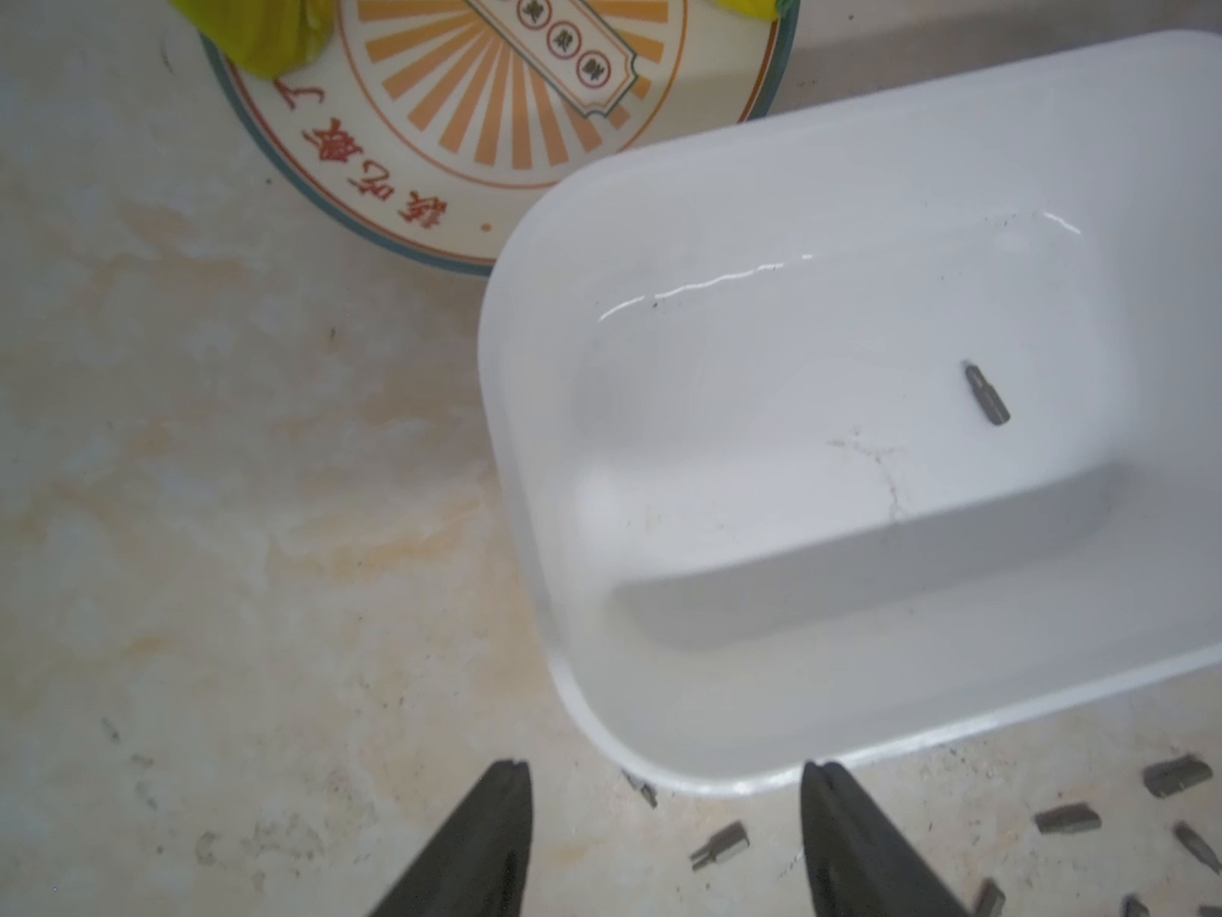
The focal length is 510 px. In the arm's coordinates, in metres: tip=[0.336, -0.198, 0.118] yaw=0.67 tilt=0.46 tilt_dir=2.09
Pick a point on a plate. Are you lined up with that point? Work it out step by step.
Plate: pixel (503, 118)
Spot straight below the gripper: (626, 614)
Gap right in the image ≈ -0.043 m
Gap up in the image ≈ 0.171 m
Image right, in the arm's axes = (cos(yaw), sin(yaw)) = (cos(0.67), sin(0.67)) = (0.784, 0.621)
Image up, in the arm's axes = (-sin(yaw), cos(yaw)) = (-0.621, 0.784)
Move = gap right × image right + gap up × image up = -0.043 × (0.784, 0.621) + 0.171 × (-0.621, 0.784) = (-0.140, 0.107) m
Goal = tip + move = (0.336, -0.198) + (-0.140, 0.107) = (0.196, -0.091) m
Distance to move = √((-0.140)² + 0.107²) = 0.176 m
Lined up (within 0.02 m)? 0.176 ≥ 0.02, so no
